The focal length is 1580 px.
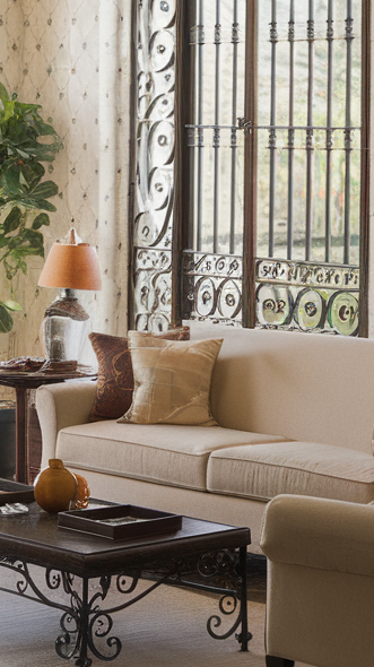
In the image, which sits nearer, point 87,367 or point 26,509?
point 26,509

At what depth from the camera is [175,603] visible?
641 cm

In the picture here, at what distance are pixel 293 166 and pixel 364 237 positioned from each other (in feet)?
2.57

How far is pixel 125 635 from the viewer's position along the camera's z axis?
19.4ft

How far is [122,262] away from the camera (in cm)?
899

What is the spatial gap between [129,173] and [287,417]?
2622 millimetres

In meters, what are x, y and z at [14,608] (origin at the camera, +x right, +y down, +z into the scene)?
(-0.67, 1.05, 6.21)

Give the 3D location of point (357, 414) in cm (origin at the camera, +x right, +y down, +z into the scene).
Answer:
(70, 33, 658)

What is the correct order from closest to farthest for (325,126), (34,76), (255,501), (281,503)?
(281,503) → (255,501) → (325,126) → (34,76)

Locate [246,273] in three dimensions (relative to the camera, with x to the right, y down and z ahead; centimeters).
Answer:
(32, -32, 837)

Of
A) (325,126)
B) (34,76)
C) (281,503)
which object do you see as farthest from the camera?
(34,76)

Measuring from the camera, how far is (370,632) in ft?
16.0

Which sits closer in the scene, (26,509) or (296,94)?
(26,509)

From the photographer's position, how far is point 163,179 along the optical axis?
8.88 m

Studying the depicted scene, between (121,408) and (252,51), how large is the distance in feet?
7.30

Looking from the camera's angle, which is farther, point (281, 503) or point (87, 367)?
point (87, 367)

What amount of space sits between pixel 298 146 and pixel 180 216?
3.15ft

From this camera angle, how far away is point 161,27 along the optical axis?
887 centimetres

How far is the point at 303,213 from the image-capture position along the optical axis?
26.5ft

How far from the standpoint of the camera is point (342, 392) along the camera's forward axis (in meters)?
6.66

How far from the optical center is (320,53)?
7946mm

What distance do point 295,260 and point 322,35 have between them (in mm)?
1150

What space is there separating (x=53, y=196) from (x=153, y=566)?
4.05 metres
